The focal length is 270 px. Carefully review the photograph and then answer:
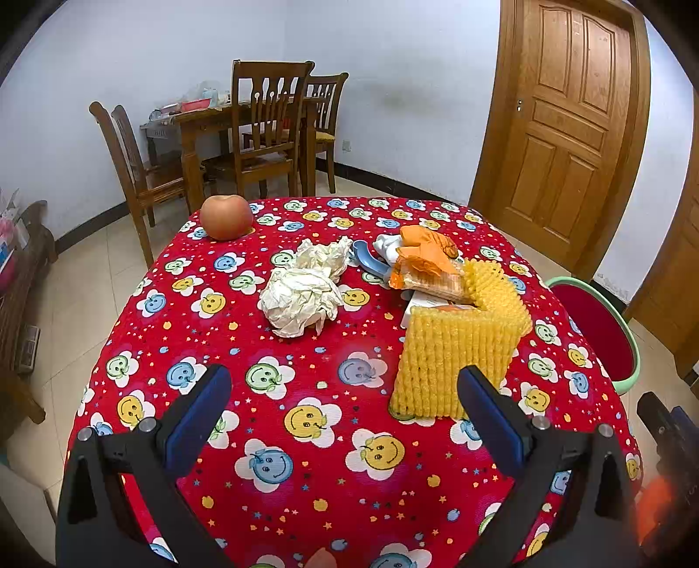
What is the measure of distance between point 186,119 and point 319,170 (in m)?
1.639

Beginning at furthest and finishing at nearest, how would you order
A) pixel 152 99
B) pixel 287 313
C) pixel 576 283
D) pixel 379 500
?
pixel 152 99, pixel 576 283, pixel 287 313, pixel 379 500

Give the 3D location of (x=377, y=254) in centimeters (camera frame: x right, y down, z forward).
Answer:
(3.9, -4.3, 33.3)

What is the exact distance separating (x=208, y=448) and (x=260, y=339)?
0.106m

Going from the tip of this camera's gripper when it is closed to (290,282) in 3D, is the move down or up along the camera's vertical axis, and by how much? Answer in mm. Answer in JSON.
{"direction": "up", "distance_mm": 41}

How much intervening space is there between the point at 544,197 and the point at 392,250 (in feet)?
5.842

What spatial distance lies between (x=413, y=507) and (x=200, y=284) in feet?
0.952

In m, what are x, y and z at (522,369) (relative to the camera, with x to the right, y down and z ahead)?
(0.165, 0.076, 0.206)

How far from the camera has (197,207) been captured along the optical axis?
3.555 feet

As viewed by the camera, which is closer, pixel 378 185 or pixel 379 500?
pixel 379 500

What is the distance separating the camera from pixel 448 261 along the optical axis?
22.9 cm

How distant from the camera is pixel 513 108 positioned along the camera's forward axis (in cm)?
118.6

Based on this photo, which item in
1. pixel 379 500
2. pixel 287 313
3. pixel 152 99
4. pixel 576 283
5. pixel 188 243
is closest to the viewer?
pixel 379 500

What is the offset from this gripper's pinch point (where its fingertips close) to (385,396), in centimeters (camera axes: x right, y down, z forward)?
(2.9, 4.6, 5.8)

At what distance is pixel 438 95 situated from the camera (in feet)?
4.355

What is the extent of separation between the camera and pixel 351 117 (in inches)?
72.94

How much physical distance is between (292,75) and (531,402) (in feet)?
4.341

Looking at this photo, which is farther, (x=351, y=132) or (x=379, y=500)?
(x=351, y=132)

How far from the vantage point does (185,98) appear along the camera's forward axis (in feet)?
4.302

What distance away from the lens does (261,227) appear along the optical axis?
1.251 ft

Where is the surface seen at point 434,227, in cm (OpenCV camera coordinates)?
(14.3, -10.0, 41.1)

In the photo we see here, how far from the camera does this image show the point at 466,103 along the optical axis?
1.242 m

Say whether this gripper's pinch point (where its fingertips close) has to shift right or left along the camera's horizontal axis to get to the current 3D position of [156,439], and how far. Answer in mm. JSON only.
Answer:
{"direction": "left", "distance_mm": 55}

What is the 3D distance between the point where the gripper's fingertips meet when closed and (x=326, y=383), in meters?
0.077

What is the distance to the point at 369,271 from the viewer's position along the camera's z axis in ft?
0.992

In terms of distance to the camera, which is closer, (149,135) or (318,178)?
(149,135)

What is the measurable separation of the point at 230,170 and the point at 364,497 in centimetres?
128.9
